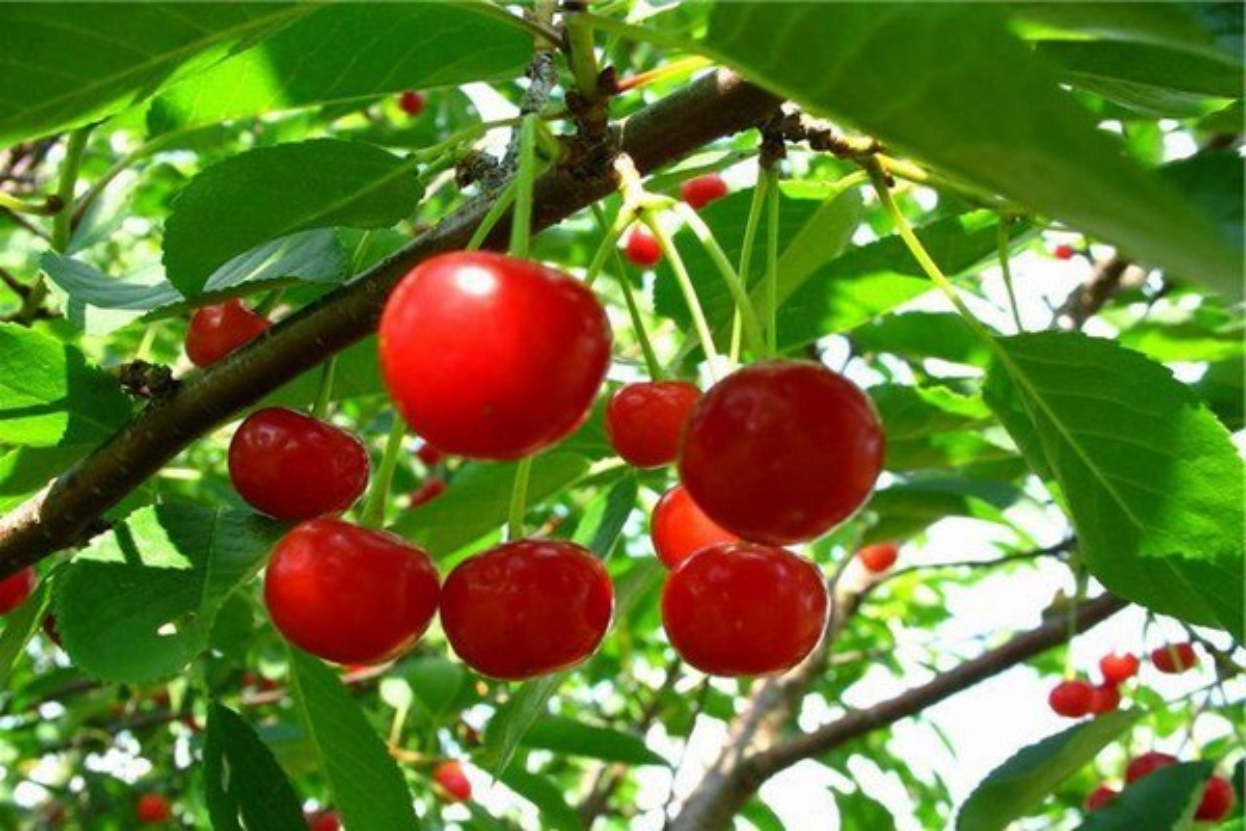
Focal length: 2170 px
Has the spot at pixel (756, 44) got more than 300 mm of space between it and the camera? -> Nope
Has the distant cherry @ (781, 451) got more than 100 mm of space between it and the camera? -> Yep
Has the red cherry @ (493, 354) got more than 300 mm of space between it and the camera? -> Nope
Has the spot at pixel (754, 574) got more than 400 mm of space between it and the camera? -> Nope
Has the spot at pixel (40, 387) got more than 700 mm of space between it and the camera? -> Nope
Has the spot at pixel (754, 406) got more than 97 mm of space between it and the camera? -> Yep
